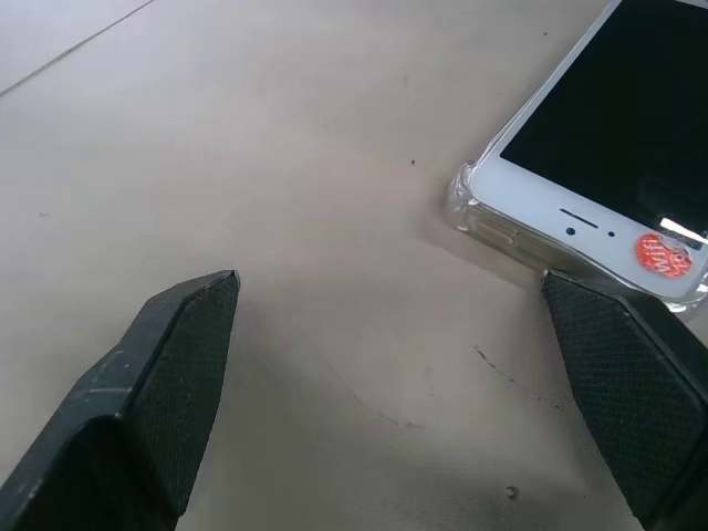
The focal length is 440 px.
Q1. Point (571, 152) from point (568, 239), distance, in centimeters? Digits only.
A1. 2.9

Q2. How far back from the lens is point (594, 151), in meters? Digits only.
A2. 0.115

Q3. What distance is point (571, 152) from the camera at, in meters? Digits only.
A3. 0.114

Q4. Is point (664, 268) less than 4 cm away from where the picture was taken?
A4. No.

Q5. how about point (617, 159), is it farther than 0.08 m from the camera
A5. Yes.

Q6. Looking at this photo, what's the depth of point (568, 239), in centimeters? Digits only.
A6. 10.0

